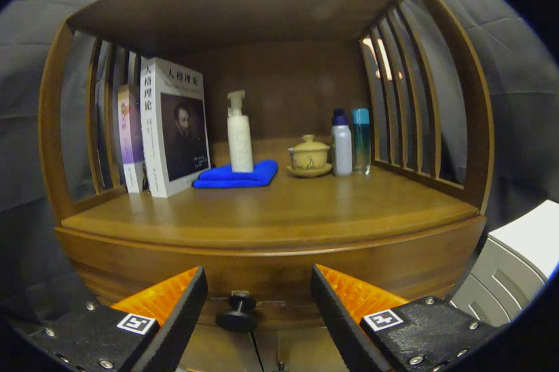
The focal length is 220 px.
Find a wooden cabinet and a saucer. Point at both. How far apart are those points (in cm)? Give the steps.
Wooden cabinet: pixel (263, 262), depth ≈ 17.7 cm
Saucer: pixel (310, 174), depth ≈ 39.2 cm
Difference in the image plane ≈ 12.8 cm
Depth difference = 39.2 - 17.7 = 21.5 cm
Straight-line distance = √(difference in the image plane² + depth difference²) = √(12.8² + 21.5²) = 25.0 cm
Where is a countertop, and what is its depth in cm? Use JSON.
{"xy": [276, 211], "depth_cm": 25.2}
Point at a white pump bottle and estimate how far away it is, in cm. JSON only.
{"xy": [240, 133], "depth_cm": 41.7}
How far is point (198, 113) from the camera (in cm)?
44.2
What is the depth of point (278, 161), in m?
0.523
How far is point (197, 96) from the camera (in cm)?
43.5
